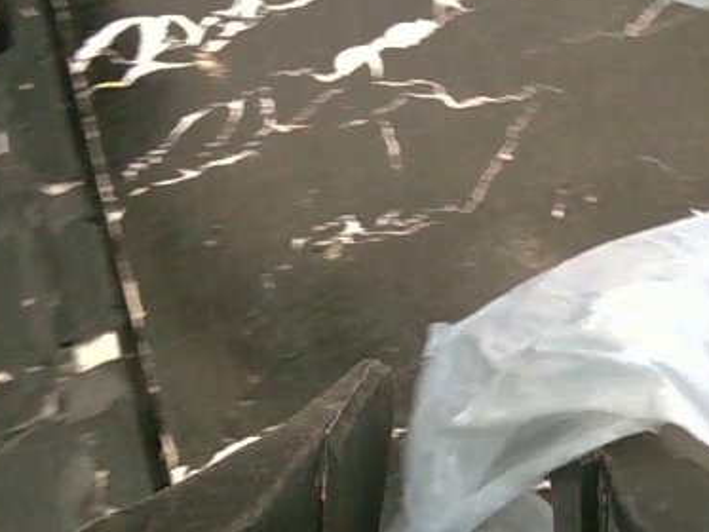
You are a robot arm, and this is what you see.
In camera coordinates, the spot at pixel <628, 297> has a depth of 0.146m.
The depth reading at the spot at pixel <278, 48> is 0.241m.
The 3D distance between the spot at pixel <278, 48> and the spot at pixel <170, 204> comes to 0.055m.
